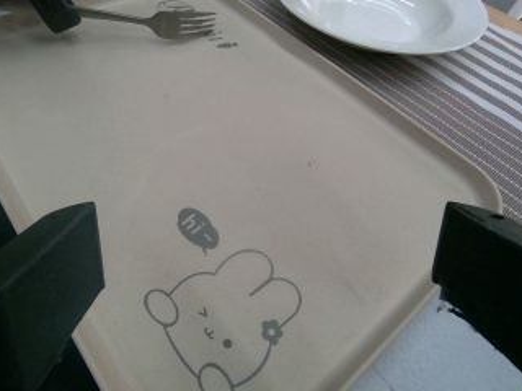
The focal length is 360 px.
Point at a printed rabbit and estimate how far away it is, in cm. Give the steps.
Position in the image: (219, 325)
Endpoints: (175, 351), (287, 278)
Span in the image = sqrt((287 - 175)^2 + (351 - 278)^2) = 134 px
True span: about 7.1 cm
Depth = focal length * true span / span in the image = 360 * 7.1 / 134 = 19.1 cm
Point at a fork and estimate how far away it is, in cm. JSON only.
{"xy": [167, 20], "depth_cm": 31.4}
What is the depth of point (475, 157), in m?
0.27
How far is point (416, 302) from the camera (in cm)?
19.6
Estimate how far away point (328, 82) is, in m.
0.30
